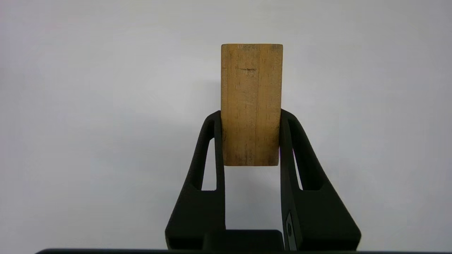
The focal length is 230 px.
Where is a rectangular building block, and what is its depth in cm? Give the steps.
Pixel: (251, 104)
Opposite edges: (251, 165), (252, 43)
Apparent span = sqrt((252 - 251)**2 + (165 - 43)**2) = 122 px
True span ~ 6.5 cm
Depth = focal length * true span / apparent span = 230 * 6.5 / 122 = 12.3 cm
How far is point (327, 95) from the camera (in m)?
0.194
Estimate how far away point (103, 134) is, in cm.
18.9
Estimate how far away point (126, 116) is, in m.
0.190
